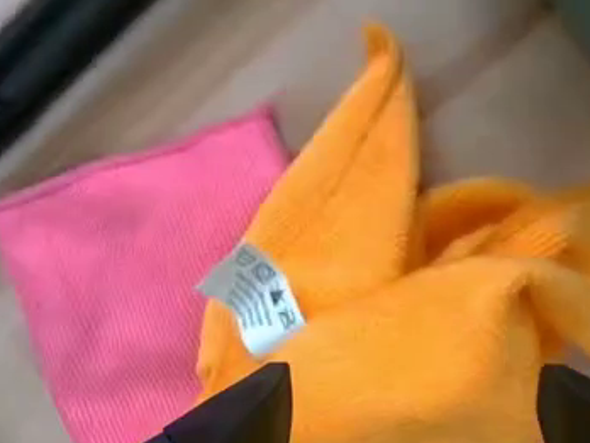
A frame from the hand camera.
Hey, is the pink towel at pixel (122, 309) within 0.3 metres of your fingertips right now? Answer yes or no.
Yes.

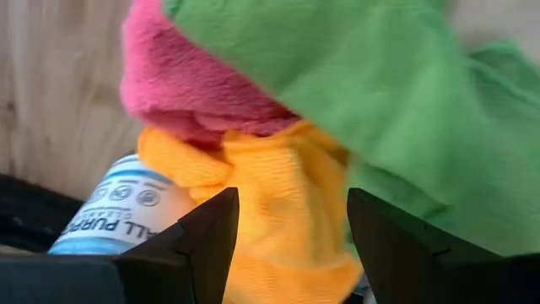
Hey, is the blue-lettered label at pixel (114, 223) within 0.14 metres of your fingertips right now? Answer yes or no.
Yes.

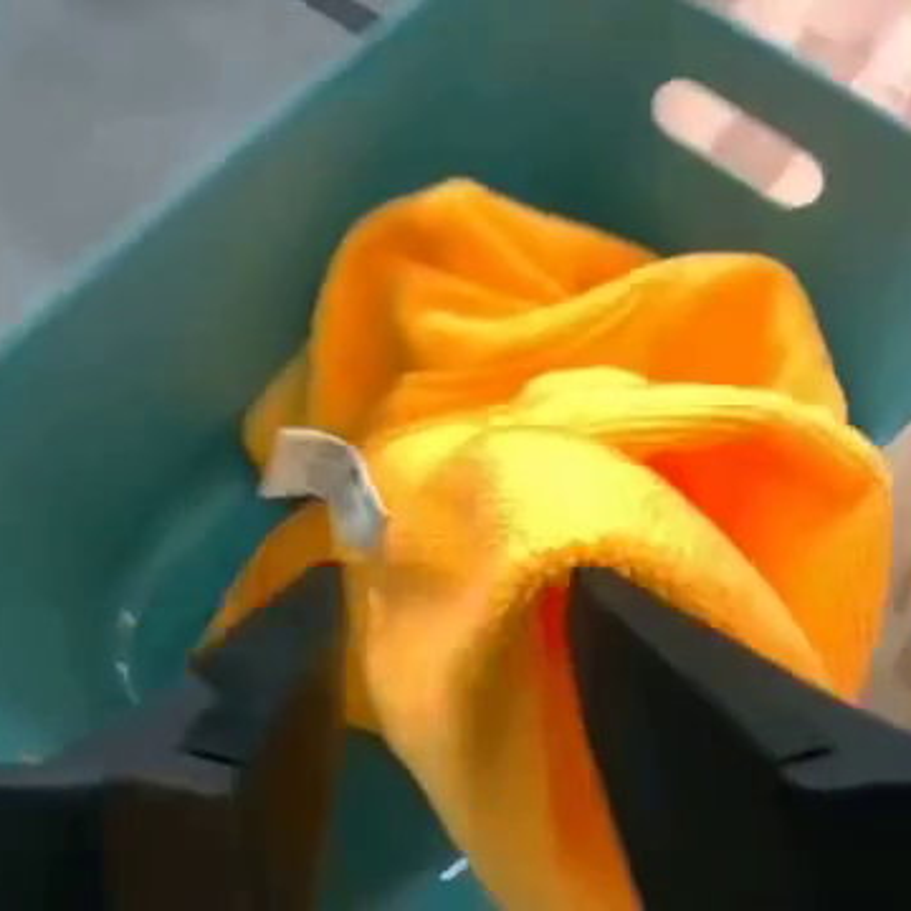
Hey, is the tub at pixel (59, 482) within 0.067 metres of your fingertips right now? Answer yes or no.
No.

